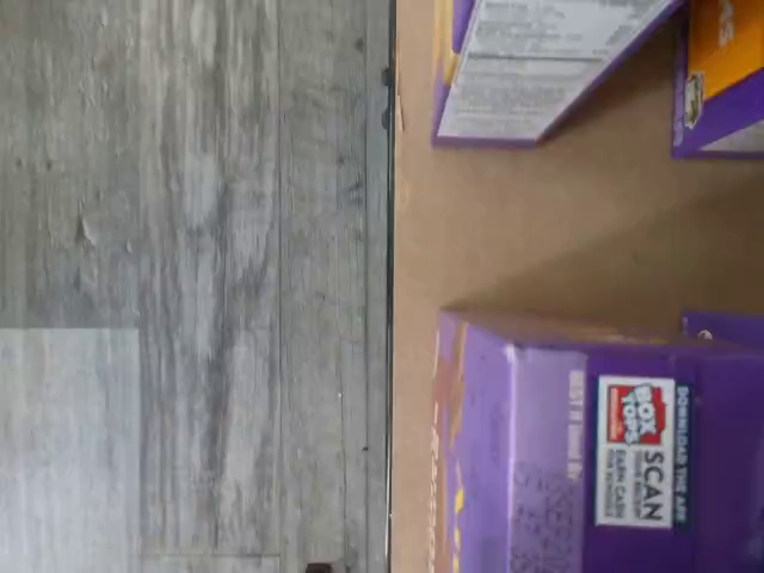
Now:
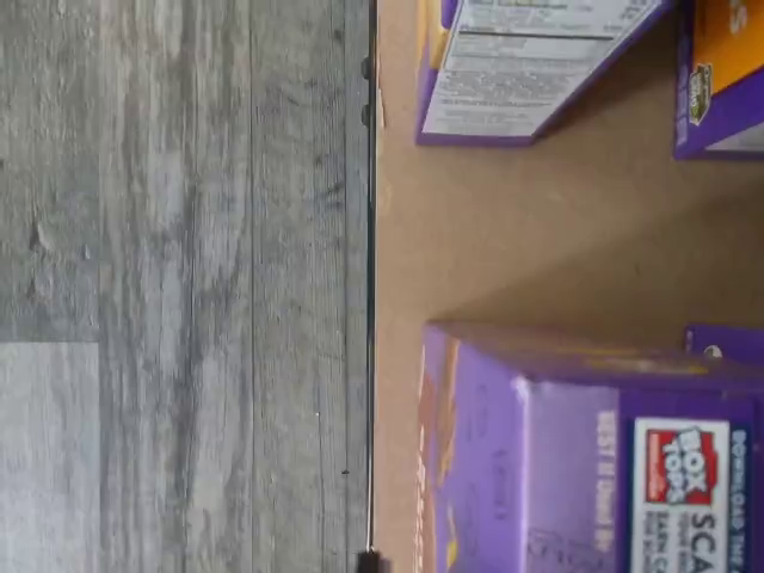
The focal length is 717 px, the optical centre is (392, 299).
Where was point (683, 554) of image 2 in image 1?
[638, 483]
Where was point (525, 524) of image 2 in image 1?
[512, 459]
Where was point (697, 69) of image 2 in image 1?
[691, 77]
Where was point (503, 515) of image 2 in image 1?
[496, 457]
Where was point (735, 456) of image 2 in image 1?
[680, 406]
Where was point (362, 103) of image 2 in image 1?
[382, 107]
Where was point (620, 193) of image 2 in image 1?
[620, 191]
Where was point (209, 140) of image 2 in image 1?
[240, 141]
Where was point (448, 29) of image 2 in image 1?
[458, 53]
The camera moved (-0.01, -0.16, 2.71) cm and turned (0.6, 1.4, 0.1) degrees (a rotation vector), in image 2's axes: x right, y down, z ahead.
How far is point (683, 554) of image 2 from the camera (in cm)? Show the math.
Same point in image 1: (638, 483)
Lens distortion: small
Corrected for the turn = (638, 483) rotated by (-0.6, -1.4, -0.1) degrees = (620, 489)
Shift in y = 489 - 554 = -65 px
Pixels from centre = 489 - 299 = 190 px
Depth = (focal length · move down - pixels from centre · move ahead) / shift = (717 · (-0.16) - 190 · 2.71) / (-65) = (-114.72 - 514.9) / (-65) = -629.62 / (-65) = 9.7 cm
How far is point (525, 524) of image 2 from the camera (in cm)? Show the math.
Same point in image 1: (512, 459)
Lens distortion: small
Corrected for the turn = (512, 459) rotated by (-0.6, -1.4, -0.1) degrees = (495, 466)
Shift in y = 466 - 524 = -58 px
Pixels from centre = 466 - 299 = 167 px
Depth = (focal length · move down - pixels from centre · move ahead) / shift = (717 · (-0.16) - 167 · 2.71) / (-58) = (-114.72 - 452.57) / (-58) = -567.29 / (-58) = 9.8 cm
